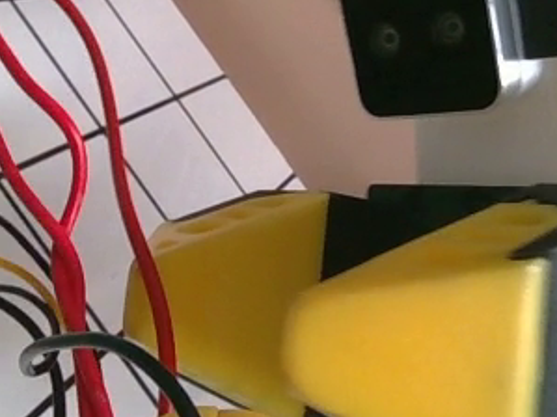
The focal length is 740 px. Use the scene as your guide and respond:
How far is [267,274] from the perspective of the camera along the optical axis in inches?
6.62

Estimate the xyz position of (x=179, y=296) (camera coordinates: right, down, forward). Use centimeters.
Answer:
(-2.1, 1.8, 15.2)

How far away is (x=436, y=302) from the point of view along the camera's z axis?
0.112 meters

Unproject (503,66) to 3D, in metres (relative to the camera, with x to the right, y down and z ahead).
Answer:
(0.049, -0.032, 0.167)

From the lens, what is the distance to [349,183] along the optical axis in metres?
0.678

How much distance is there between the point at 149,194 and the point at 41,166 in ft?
0.265

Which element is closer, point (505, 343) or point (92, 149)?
point (505, 343)

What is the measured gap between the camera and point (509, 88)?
16.9 cm

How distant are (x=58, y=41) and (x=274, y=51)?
9.89 inches

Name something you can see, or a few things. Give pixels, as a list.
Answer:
- black cable (174,393)

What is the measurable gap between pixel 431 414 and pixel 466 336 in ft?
0.041

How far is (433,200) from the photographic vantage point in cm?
17.7

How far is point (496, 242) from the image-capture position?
12.6 cm

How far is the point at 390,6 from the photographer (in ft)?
0.594

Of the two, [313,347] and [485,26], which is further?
[485,26]

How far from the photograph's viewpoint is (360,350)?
0.112m

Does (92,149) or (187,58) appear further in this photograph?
(187,58)

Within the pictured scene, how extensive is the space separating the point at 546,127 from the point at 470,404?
0.266ft
